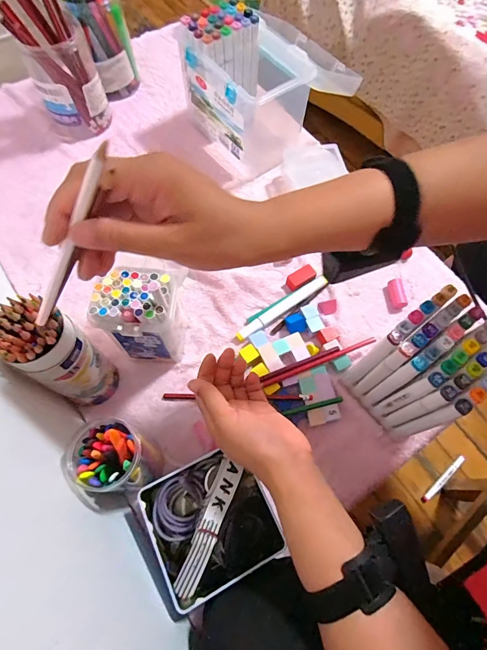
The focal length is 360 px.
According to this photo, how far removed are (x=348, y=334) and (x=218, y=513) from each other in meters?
0.28

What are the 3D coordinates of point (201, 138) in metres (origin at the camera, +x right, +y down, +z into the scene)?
(-0.071, -0.321, 0.639)

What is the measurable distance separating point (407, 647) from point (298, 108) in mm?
951

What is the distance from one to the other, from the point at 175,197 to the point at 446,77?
979 mm

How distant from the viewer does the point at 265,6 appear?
1164 mm

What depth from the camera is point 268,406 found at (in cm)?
38.5

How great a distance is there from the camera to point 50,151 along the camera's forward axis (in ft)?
2.04

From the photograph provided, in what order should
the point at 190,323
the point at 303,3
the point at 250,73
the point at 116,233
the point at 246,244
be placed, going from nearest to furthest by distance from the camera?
1. the point at 116,233
2. the point at 246,244
3. the point at 190,323
4. the point at 250,73
5. the point at 303,3

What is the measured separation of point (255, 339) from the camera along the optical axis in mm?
481

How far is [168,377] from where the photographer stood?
474 millimetres

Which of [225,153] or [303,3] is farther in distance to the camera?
[303,3]

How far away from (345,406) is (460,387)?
157mm

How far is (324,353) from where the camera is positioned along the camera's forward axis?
1.529 feet

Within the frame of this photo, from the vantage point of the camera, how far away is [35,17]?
21.61 inches

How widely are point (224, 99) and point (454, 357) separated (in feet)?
1.54

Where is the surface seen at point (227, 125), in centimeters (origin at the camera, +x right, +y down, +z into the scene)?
(-2.3, -30.6, 56.9)

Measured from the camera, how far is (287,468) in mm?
304

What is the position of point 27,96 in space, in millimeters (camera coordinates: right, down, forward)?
(-373, -395, 654)

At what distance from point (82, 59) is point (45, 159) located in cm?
16.6

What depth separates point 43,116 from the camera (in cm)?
64.9

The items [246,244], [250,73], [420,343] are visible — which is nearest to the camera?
[246,244]

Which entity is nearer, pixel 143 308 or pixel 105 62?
pixel 143 308

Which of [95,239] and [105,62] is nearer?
[95,239]
